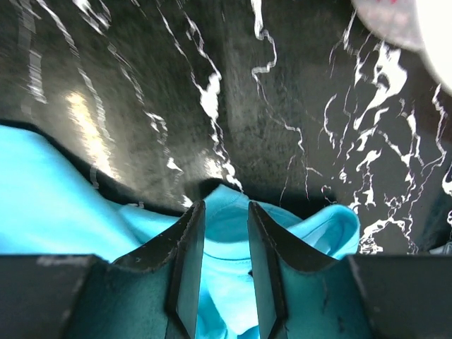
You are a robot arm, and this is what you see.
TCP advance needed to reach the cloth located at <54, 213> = 14 millimetres
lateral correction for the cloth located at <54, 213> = left
